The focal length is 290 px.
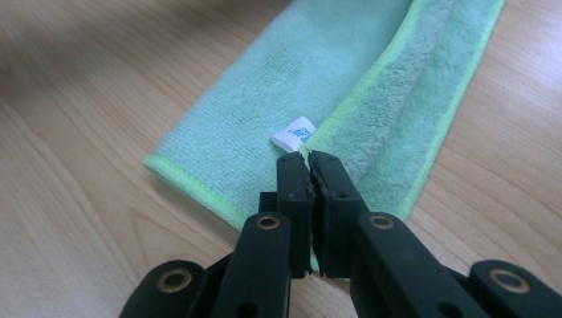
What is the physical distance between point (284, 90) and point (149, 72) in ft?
0.291

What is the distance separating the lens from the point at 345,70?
178mm

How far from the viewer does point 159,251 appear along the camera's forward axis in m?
0.132

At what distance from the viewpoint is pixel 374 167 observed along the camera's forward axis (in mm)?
137

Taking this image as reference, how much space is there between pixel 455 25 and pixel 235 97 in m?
0.153

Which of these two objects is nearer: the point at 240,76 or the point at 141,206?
the point at 141,206

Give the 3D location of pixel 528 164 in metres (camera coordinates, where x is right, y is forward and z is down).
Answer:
(0.129, 0.149, 0.003)

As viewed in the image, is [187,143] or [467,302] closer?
[467,302]

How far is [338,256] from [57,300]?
0.126 metres

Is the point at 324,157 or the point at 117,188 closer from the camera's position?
the point at 324,157

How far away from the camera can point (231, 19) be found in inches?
8.11

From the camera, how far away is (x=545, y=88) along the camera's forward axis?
0.563ft

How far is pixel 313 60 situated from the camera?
0.594 feet

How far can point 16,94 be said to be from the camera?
0.178 m

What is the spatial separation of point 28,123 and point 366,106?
0.626 ft

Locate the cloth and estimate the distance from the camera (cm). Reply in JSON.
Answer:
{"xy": [279, 85], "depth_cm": 17.2}

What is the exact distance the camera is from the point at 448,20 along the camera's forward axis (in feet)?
0.629

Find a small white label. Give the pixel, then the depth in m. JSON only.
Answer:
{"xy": [292, 135], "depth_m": 0.147}

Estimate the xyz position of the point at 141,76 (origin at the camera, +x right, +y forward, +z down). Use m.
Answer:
(-0.089, 0.182, -0.052)
